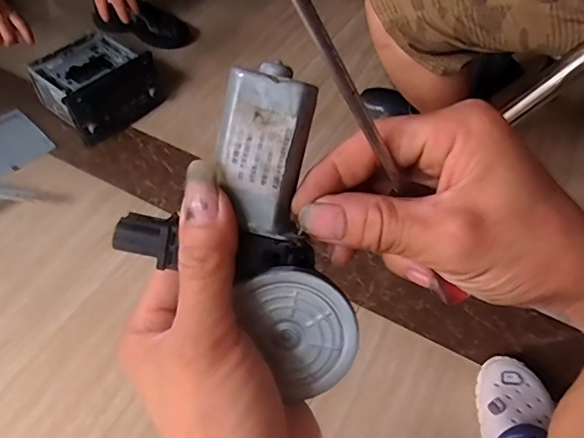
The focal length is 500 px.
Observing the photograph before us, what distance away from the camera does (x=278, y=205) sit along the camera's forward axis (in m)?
0.212

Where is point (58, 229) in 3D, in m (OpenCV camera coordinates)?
(-0.431, 0.020, 0.946)

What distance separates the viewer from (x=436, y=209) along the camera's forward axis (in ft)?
0.659

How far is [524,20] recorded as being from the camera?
0.619 metres

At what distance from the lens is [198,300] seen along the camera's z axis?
0.195 meters

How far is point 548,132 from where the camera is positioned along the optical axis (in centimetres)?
106.8

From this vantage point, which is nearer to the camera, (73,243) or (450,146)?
(450,146)

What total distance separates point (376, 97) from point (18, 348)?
0.838 metres

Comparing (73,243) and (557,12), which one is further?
(73,243)

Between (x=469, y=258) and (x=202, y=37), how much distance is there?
125.1 centimetres

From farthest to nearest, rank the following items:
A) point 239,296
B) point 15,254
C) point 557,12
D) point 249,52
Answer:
point 249,52 > point 15,254 > point 557,12 > point 239,296

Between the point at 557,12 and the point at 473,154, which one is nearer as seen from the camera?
the point at 473,154

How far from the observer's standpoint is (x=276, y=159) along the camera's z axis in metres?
0.206

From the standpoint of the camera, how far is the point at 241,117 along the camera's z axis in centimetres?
20.3

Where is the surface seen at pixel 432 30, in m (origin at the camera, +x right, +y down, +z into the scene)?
(0.186, -0.249, 0.654)

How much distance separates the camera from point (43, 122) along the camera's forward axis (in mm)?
1108

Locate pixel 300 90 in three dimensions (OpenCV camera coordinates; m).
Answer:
(0.003, -0.051, 0.200)

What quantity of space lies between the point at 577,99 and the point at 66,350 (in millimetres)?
1139

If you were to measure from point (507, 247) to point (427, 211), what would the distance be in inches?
1.33

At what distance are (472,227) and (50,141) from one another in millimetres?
1076

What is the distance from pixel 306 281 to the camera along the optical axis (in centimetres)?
22.0

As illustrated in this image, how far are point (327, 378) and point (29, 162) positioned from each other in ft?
3.272

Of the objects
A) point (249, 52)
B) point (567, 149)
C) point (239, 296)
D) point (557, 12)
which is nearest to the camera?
point (239, 296)
